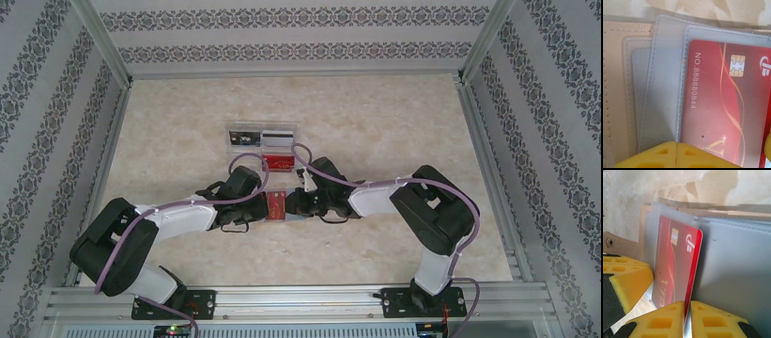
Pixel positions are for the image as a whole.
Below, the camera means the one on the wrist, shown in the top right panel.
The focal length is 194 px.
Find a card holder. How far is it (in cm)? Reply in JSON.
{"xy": [611, 75], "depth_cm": 8.1}
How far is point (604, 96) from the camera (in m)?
0.081
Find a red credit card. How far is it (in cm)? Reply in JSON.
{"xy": [731, 105], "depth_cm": 10.0}
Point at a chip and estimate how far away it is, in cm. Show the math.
Pixel: (736, 65)
Edges: (735, 76), (738, 55)
Apparent span = √((738 - 735)² + (76 - 55)²) = 21 px
True span ≈ 1.1 cm
Distance = focal length × true span / apparent span = 194 × 1.1 / 21 = 10.2 cm
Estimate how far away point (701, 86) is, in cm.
9.4
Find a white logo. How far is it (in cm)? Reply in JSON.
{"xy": [764, 65], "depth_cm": 10.3}
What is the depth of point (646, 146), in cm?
9.0
